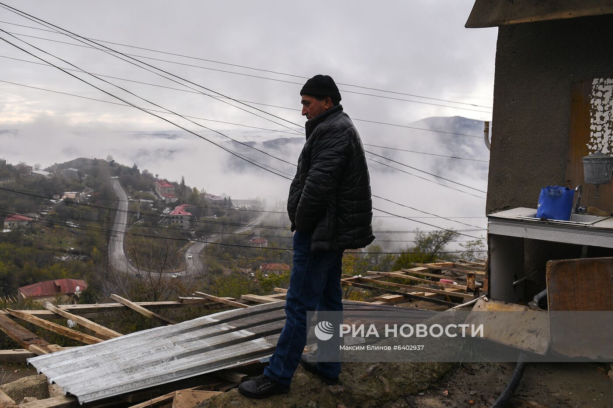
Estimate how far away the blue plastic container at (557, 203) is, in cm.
369.3
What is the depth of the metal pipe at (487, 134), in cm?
545.3
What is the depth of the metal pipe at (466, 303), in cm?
480.1
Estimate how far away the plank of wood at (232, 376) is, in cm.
342.2
